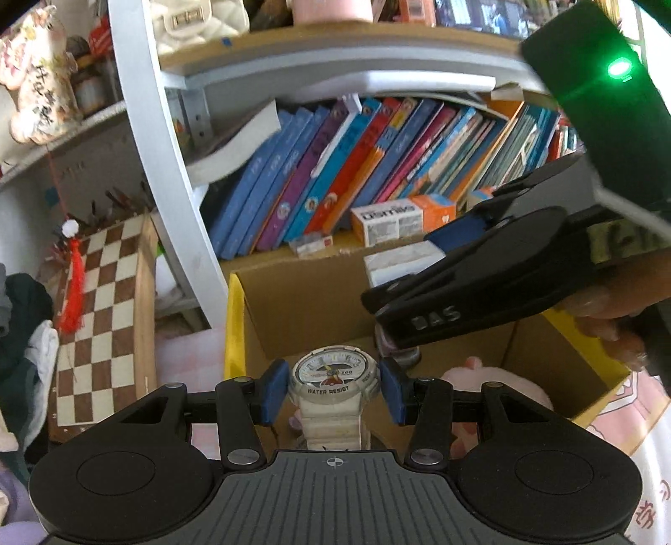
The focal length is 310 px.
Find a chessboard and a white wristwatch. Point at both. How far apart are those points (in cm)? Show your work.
Chessboard: at (105, 367), depth ≈ 24.5 cm
White wristwatch: at (334, 381), depth ≈ 13.2 cm
Difference across the image ≈ 23.4 cm
Depth difference = 24.5 - 13.2 = 11.3 cm
Straight-line distance = √(difference across the image² + depth difference²) = √(23.4² + 11.3²) = 26.0 cm
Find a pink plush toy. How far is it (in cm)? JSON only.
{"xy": [469, 377], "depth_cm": 22.3}
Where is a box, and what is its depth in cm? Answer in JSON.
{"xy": [289, 307], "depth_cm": 29.5}
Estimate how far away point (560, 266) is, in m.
0.078
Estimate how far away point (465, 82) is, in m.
0.272
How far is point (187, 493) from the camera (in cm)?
4.5
